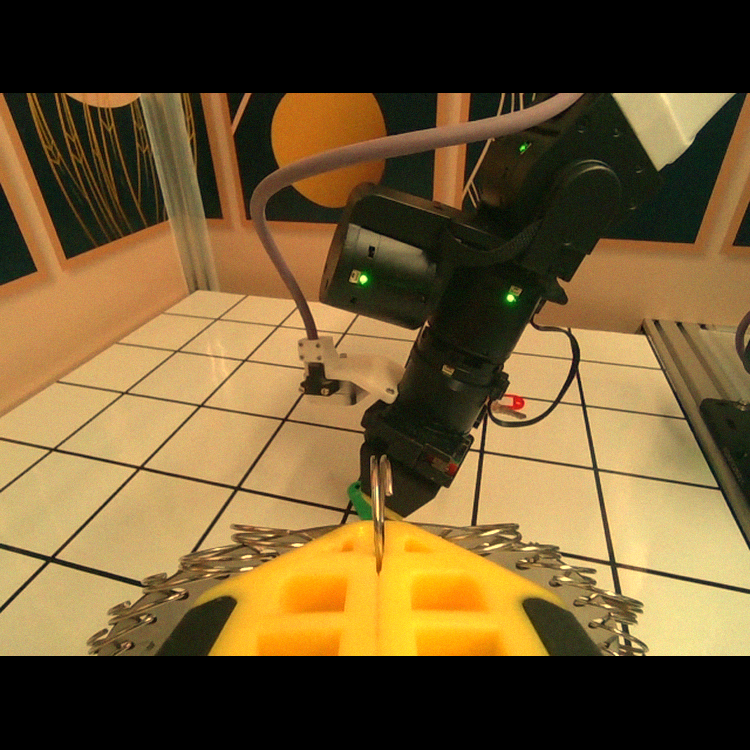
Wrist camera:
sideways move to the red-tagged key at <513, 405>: 5.7 inches right
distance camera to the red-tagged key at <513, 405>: 19.3 inches
